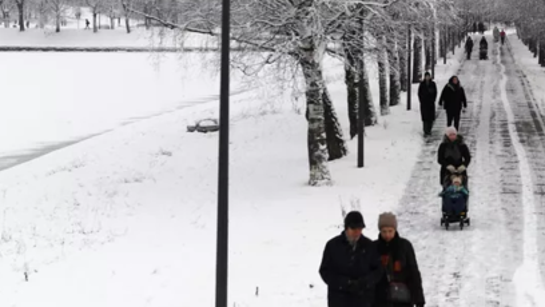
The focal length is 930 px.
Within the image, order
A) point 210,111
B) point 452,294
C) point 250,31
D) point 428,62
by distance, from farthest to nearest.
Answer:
point 428,62 > point 210,111 > point 250,31 > point 452,294

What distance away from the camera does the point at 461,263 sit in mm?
13250

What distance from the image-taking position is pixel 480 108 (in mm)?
33570

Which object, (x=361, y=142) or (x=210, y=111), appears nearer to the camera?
(x=361, y=142)

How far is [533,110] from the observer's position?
33138mm

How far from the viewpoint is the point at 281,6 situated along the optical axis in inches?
756

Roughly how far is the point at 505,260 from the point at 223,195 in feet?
16.1

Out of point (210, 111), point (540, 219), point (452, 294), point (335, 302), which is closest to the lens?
point (335, 302)

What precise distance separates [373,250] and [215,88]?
186 ft

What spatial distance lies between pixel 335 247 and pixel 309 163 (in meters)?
13.8

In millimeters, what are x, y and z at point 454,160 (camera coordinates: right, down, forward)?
(3063, 123, 15466)

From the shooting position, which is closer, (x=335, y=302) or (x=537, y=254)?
(x=335, y=302)

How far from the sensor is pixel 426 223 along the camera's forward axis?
1590 cm

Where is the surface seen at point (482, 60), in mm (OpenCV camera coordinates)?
(14876, -6601, 64941)

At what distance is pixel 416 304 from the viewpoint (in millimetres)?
8456

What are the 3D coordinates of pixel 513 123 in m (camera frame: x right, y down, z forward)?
(7.71, -0.97, 29.26)

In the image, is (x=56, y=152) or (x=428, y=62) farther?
(x=428, y=62)

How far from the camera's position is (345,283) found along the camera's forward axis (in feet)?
27.0

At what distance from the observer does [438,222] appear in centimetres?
1600

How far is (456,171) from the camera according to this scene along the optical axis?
15.2 metres

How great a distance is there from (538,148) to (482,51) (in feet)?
135

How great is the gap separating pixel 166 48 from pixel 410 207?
7122mm

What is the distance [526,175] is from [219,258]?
37.7 feet
